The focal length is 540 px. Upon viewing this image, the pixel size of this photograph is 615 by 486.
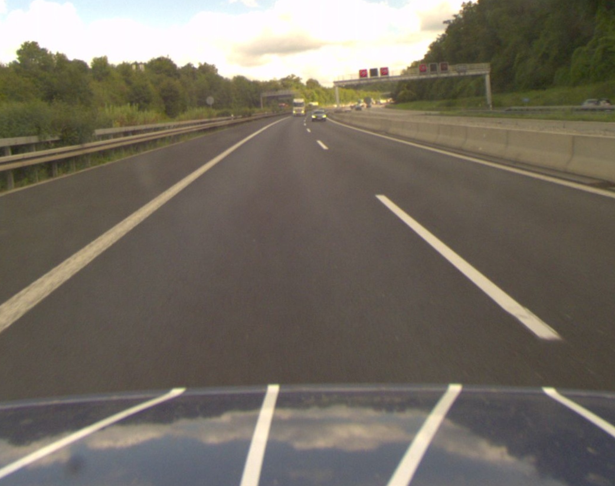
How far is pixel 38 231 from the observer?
7.96 m

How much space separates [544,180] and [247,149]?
13605 mm

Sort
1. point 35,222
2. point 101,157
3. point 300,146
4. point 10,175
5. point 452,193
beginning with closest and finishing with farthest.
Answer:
point 35,222
point 452,193
point 10,175
point 101,157
point 300,146

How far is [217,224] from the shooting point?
8.08 meters

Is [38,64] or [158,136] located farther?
[38,64]

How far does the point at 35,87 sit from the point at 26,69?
12374 millimetres

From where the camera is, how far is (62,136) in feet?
50.5

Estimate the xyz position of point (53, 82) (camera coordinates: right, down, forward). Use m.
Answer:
(-36.21, -22.36, 71.17)

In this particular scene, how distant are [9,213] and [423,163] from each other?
35.6ft

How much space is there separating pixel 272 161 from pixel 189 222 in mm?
9277

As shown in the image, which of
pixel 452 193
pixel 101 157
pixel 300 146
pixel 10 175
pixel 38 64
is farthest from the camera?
pixel 38 64

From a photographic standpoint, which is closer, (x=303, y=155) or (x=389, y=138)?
(x=303, y=155)

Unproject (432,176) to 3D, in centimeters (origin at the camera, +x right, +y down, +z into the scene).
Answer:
(294, -163, 1298)

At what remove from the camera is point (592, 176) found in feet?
36.8

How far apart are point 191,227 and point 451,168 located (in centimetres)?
872

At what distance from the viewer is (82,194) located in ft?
37.3

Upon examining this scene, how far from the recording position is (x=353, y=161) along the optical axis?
16.8 metres

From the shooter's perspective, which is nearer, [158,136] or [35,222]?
[35,222]

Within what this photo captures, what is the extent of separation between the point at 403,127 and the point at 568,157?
17299 mm

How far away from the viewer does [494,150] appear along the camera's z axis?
16.4m

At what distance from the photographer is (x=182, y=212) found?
30.0ft

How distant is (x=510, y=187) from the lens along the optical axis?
11.1 m

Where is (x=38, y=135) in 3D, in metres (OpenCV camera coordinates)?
(-7.43, -2.91, 14.08)
